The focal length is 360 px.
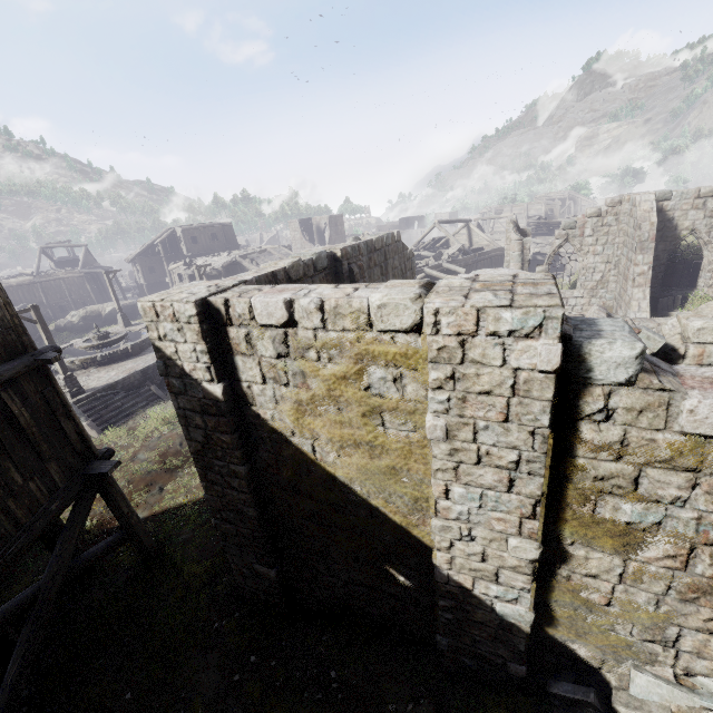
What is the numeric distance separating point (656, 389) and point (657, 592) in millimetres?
2862

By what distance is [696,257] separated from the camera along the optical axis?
1942cm

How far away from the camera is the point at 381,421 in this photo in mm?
5023

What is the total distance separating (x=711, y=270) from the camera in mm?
17703

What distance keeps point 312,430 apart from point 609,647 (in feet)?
17.1

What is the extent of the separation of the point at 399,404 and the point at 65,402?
304 inches

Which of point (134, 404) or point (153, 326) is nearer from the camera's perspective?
point (153, 326)

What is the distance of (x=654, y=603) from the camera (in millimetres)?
4516

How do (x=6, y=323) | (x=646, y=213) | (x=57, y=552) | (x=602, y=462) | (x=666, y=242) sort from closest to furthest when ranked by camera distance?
(x=602, y=462)
(x=6, y=323)
(x=57, y=552)
(x=646, y=213)
(x=666, y=242)

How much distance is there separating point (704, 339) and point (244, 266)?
109 ft

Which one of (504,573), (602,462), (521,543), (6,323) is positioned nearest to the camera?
(602,462)

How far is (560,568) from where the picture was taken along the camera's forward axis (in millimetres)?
4848

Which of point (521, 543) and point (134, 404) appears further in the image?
point (134, 404)

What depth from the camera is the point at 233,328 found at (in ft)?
17.9

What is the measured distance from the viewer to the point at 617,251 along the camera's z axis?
18.7 meters

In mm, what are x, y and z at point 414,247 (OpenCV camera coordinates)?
(6511, -12092, 39688)

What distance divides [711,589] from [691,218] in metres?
20.1

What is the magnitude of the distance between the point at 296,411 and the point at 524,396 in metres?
3.29

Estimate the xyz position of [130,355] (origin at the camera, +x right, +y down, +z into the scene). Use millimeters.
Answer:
(-14654, -36, 23156)

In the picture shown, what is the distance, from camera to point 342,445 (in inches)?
215

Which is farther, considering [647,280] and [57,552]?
[647,280]

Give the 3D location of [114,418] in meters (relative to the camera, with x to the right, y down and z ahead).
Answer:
(-12.46, 3.18, 18.33)

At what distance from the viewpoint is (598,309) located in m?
8.27
